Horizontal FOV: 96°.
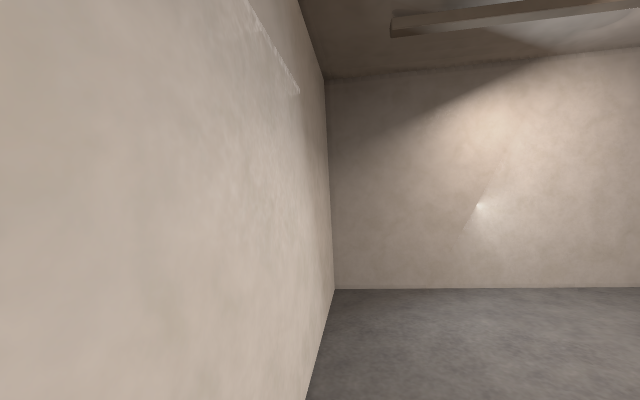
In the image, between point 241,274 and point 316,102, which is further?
point 316,102

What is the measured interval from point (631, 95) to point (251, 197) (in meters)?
5.419

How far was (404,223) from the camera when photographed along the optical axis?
4.396m

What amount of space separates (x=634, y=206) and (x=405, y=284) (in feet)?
10.653

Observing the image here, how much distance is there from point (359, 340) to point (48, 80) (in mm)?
3076

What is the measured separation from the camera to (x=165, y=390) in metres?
0.686

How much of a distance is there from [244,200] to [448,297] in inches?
145.66

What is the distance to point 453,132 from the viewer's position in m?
4.265

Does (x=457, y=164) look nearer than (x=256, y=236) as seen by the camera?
No

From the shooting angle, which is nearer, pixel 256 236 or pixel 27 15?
pixel 27 15

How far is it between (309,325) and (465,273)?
290.6cm

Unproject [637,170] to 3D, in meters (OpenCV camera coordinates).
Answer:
(4.306, -0.400, 3.953)

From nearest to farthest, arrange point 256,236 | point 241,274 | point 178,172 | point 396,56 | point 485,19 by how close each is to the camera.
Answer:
1. point 178,172
2. point 241,274
3. point 256,236
4. point 485,19
5. point 396,56

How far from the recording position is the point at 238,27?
4.049 feet

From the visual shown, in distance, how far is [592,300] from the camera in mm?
3626

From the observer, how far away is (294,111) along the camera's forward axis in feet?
7.424

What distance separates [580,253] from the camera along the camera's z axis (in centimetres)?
407.6

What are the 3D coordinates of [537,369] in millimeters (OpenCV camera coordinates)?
(1747, 1361, 2341)

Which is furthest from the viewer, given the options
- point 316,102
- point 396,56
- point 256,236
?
point 396,56

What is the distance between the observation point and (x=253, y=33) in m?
1.417

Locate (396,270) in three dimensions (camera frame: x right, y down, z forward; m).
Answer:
(1.163, 1.072, 4.431)

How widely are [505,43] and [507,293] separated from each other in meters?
3.267

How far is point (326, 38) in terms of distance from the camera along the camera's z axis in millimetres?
3292
